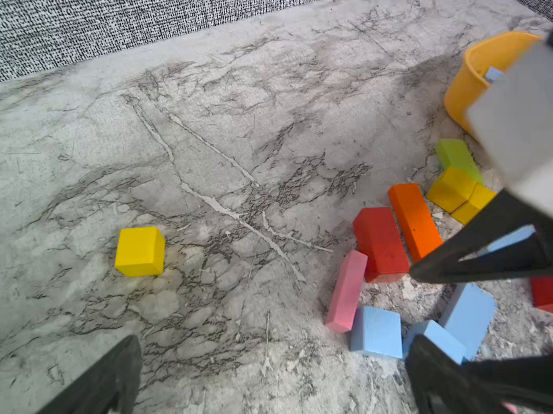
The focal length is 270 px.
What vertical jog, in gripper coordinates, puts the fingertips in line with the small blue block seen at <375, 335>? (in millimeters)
Go 87 millimeters down.
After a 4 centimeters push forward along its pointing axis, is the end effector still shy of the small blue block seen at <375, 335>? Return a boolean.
true
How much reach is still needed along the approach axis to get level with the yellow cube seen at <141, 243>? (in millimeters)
114 millimeters along the approach axis.
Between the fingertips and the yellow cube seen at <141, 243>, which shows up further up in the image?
The yellow cube seen at <141, 243> is further up in the image.
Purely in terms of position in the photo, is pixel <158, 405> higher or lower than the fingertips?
In the photo, pixel <158, 405> appears lower than the fingertips.
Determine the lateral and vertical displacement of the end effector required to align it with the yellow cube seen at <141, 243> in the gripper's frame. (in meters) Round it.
Go 0.10 meters to the left and 0.04 meters down.
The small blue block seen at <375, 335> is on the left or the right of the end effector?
Right, no doubt.
